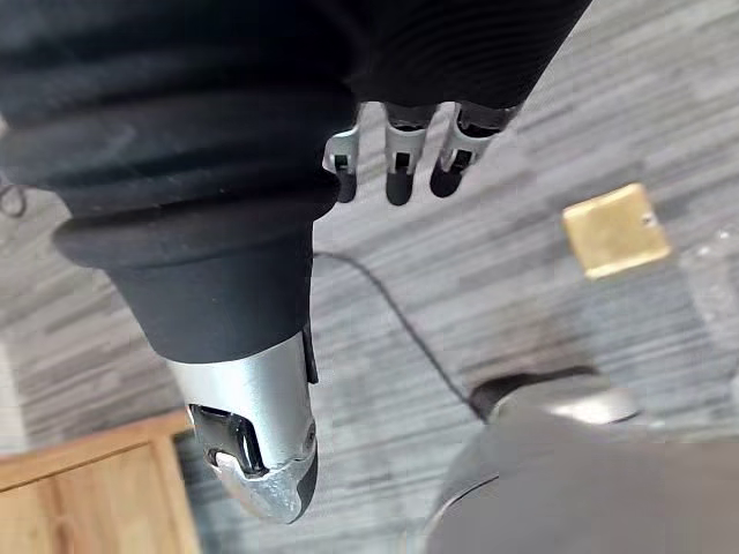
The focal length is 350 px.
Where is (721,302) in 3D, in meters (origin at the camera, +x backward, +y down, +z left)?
(-0.466, 0.019, -0.483)

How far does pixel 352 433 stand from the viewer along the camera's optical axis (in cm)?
61.8

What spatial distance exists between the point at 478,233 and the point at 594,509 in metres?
0.49

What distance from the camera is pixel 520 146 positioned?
0.58 metres

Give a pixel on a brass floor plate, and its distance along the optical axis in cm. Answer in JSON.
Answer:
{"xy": [614, 230], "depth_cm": 51.8}

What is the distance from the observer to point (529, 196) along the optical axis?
1.861 feet

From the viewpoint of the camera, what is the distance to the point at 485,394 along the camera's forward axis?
21.65 inches

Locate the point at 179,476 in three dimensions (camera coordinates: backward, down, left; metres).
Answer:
(-0.653, 0.348, 0.336)

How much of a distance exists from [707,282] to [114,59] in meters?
0.66

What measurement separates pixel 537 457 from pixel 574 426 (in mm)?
38

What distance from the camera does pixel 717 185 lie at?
1.615 feet

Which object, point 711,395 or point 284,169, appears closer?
point 284,169

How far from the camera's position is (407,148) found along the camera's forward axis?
0.455ft

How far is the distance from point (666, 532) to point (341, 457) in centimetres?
56.4

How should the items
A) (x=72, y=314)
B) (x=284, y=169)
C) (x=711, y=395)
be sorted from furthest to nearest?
(x=72, y=314)
(x=711, y=395)
(x=284, y=169)

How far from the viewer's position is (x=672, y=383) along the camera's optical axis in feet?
1.55

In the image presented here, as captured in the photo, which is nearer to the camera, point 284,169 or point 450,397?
point 284,169

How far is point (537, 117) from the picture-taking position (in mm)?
581
